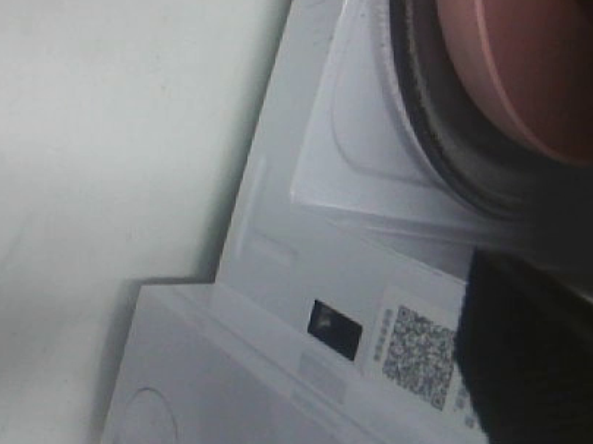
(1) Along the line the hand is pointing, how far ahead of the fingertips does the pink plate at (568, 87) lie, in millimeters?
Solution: Still 199 millimeters.
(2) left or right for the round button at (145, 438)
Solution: Should be left.
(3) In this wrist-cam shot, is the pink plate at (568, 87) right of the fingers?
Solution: yes
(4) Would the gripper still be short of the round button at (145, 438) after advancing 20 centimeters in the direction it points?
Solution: no
